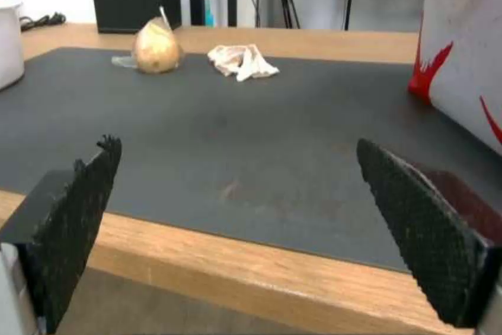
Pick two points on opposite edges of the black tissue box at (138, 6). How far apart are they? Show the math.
Real size ≈ 23.6 cm
Opposite edges: (95, 8), (180, 5)
Size in pixels = √((180 − 95)² + (8 − 5)²) = 85 px
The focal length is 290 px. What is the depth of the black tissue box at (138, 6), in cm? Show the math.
Distance from the camera = focal length × real size / size in pixels = 290 × 23.6 / 85 = 80.5 cm
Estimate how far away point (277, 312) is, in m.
0.18
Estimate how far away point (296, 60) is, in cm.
53.4
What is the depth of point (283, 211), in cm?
23.3
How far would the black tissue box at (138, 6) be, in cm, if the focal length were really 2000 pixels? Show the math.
Distance from the camera = focal length × real size / size in pixels = 2000 × 23.6 / 85 = 555.3 cm
